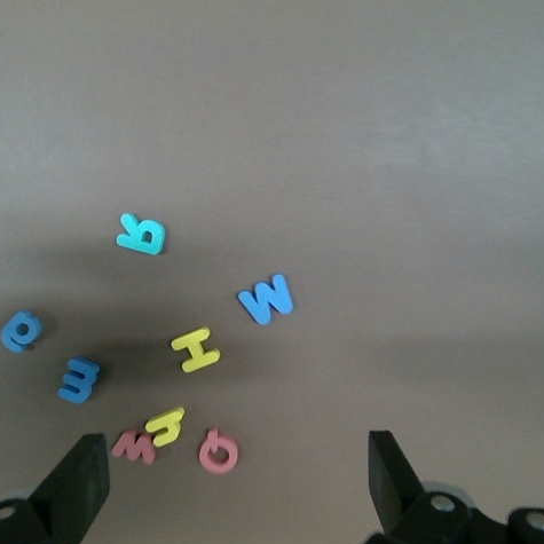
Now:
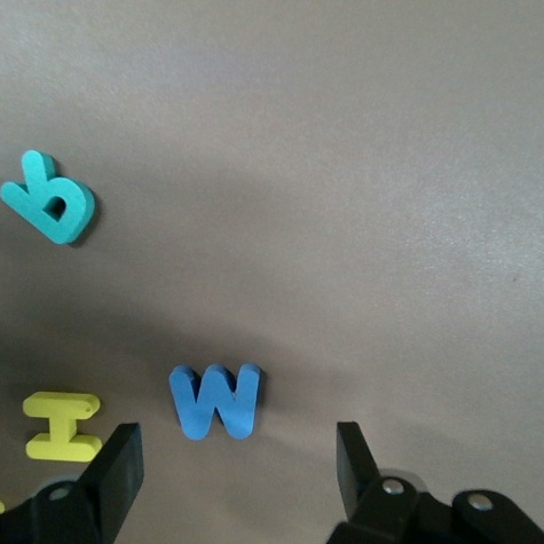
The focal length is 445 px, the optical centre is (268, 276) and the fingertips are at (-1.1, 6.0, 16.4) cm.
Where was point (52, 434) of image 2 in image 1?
[192, 354]
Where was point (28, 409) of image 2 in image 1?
[174, 346]
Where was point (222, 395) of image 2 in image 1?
[269, 294]
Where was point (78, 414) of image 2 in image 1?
[200, 337]
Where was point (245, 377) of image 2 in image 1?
[277, 279]
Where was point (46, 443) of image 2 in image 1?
[191, 360]
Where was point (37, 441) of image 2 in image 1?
[186, 361]
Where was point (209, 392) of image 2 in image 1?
[262, 296]
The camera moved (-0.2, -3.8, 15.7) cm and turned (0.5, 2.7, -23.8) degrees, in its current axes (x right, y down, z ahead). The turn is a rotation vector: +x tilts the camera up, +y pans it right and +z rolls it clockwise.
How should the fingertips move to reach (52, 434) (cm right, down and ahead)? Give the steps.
In image 1: (192, 354)
Lens distortion: small
Corrected for the turn = (192, 354) rotated by (-0.5, -2.7, 23.8) degrees = (144, 317)
Disparity in y = 317 - 434 = -117 px
Pixels from centre = 317 - 276 = 41 px
Depth = (focal length * move down - pixels from centre * move ahead) / disparity = (445 * (-3.8) - 41 * 15.7) / (-117) = (-1691 - 643.7) / (-117) = -2334.7 / (-117) = 20.0 cm
Right of the camera = (x - centre x) * depth / focal length = (52 - 268) * 20.0 / 445 = -9.7 cm
Down from the camera = (y - centre y) * depth / focal length = (434 - 276) * 20.0 / 445 = 7.1 cm
From the fingertips = (right, down, depth) - fingertips = (-9.7, 7.1, 20.0) - (-1.1, 6.0, 16.4) = (-8.6, 1.1, 3.6) cm
If I closed now, would that point be between the fingertips? no
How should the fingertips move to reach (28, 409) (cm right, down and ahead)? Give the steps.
In image 1: (174, 346)
Lens distortion: small
Corrected for the turn = (174, 346) rotated by (-0.5, -2.7, 23.8) degrees = (131, 302)
Disparity in y = 302 - 409 = -107 px
Pixels from centre = 302 - 276 = 26 px
Depth = (focal length * move down - pixels from centre * move ahead) / disparity = (445 * (-3.8) - 26 * 15.7) / (-107) = (-1691 - 408.2) / (-107) = -2099.2 / (-107) = 19.6 cm
Right of the camera = (x - centre x) * depth / focal length = (28 - 268) * 19.6 / 445 = -10.6 cm
Down from the camera = (y - centre y) * depth / focal length = (409 - 276) * 19.6 / 445 = 5.9 cm
From the fingertips = (right, down, depth) - fingertips = (-10.6, 5.9, 19.6) - (-1.1, 6.0, 16.4) = (-9.5, -0.1, 3.2) cm
If I closed now, would that point be between the fingertips? no
